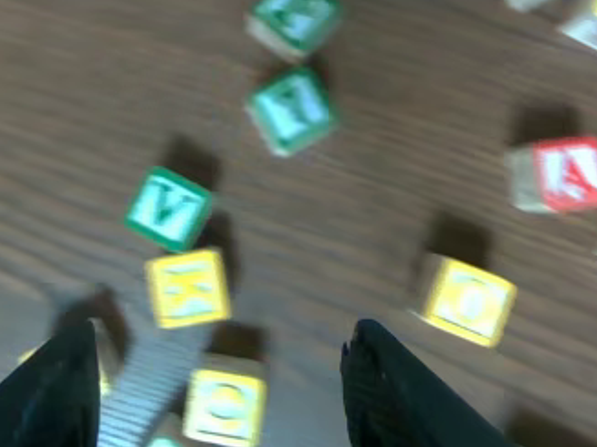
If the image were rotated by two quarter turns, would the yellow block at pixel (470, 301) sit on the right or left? left
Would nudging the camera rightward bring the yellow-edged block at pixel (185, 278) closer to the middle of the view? no
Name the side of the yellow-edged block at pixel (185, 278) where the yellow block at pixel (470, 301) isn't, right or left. left
